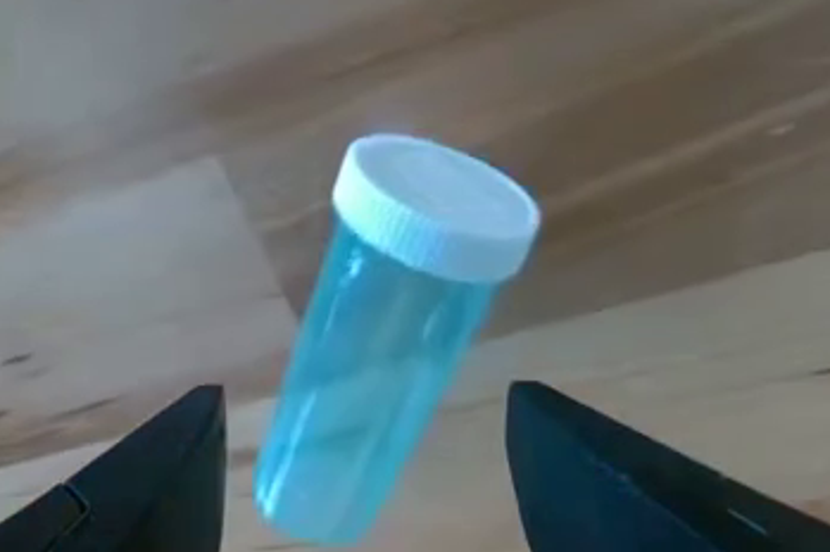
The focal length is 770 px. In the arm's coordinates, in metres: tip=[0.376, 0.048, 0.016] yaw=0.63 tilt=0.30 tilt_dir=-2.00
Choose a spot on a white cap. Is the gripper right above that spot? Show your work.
White cap: pixel (429, 205)
Going straight down, the gripper lands at: (381, 412)
Error right in the image ≈ 0.004 m
Error up in the image ≈ 0.032 m
Image right, in the arm's axes = (cos(yaw), sin(yaw)) = (cos(0.63), sin(0.63)) = (0.808, 0.589)
Image up, in the arm's axes = (-sin(yaw), cos(yaw)) = (-0.589, 0.808)
Move = error right * image right + error up * image up = 0.004 * (0.808, 0.589) + 0.032 * (-0.589, 0.808) = (-0.016, 0.028) m
Goal = tip + move = (0.376, 0.048) + (-0.016, 0.028) = (0.360, 0.076) m
Distance to move = sqrt((-0.016)^2 + 0.028^2) = 0.032 m
Lined up (within 0.02 m)? 0.032 >= 0.02, so no
